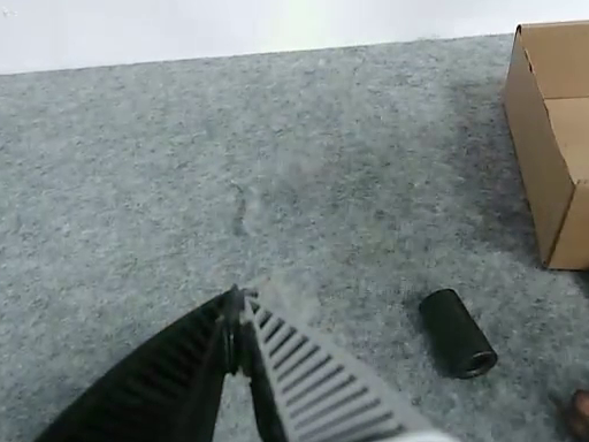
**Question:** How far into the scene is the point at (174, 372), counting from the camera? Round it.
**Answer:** 10 centimetres

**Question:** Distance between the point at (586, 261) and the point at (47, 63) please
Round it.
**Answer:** 45 centimetres

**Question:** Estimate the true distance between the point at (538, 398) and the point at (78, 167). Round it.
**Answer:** 30 centimetres

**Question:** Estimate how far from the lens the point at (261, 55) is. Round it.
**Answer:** 44 centimetres

